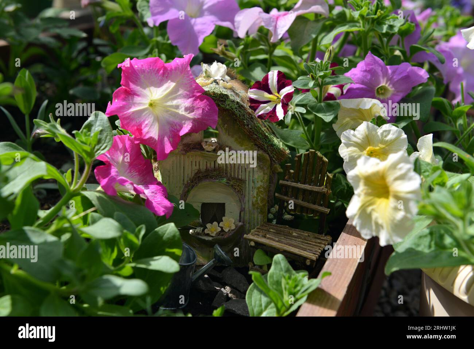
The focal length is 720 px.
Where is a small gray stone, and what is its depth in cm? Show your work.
Location: (206, 285)
Edges: (192, 283), (222, 287)
Size in the image = sqrt((222 - 192)**2 + (287 - 283)**2) = 30 px
Actual size ~ 2.6 cm
Depth = focal length * actual size / size in the image = 720 * 2.6 / 30 = 62.4 cm
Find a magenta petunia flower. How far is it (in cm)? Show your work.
Location: (161, 103)
Edges: (120, 82), (214, 126)
Size in the image = sqrt((214 - 120)**2 + (126 - 82)**2) = 104 px
Actual size ~ 8.8 cm
Depth = focal length * actual size / size in the image = 720 * 8.8 / 104 = 60.9 cm
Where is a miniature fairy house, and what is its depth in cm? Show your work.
Location: (225, 174)
Edges: (211, 258), (238, 81)
Size in the image = sqrt((238 - 211)**2 + (258 - 81)**2) = 179 px
Actual size ~ 15.9 cm
Depth = focal length * actual size / size in the image = 720 * 15.9 / 179 = 64.0 cm
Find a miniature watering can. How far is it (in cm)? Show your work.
Location: (188, 276)
Edges: (160, 307), (217, 244)
Size in the image = sqrt((217 - 160)**2 + (307 - 244)**2) = 85 px
Actual size ~ 7.1 cm
Depth = focal length * actual size / size in the image = 720 * 7.1 / 85 = 60.1 cm
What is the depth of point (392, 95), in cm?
69.5
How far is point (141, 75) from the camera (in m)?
0.60
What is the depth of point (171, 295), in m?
0.59
